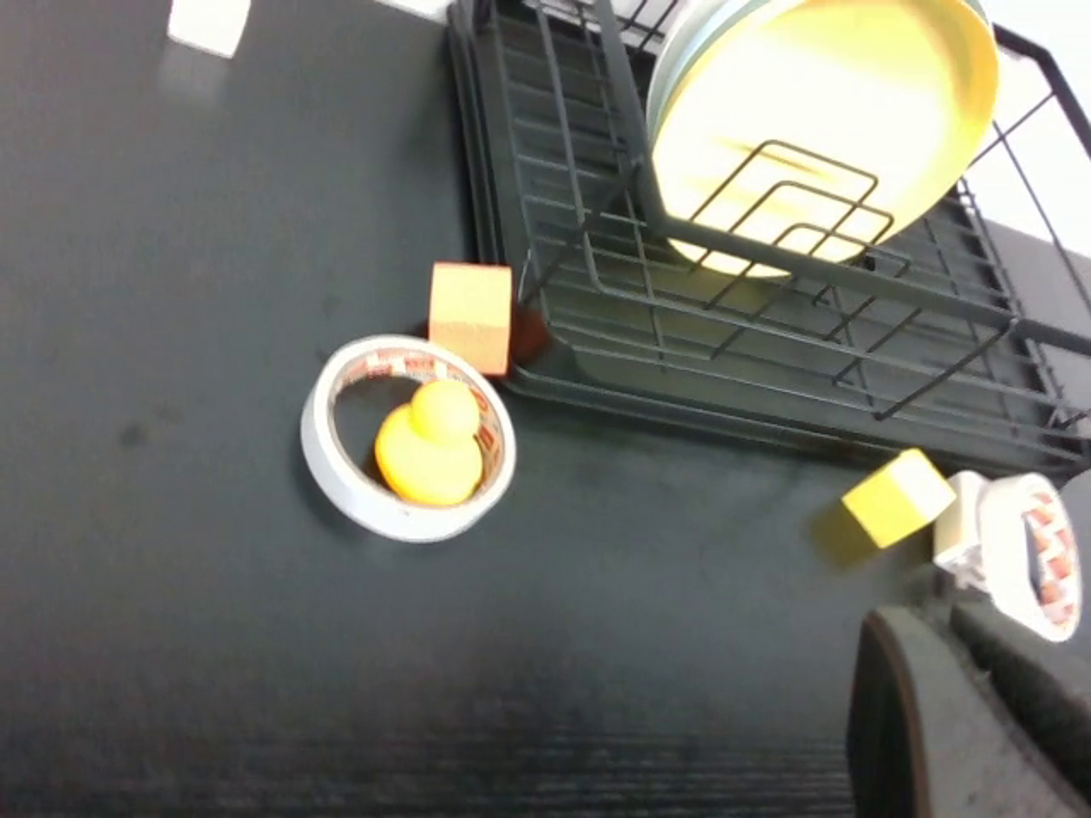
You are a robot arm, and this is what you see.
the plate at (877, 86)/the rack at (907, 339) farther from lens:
the rack
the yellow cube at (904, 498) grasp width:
5.0 centimetres
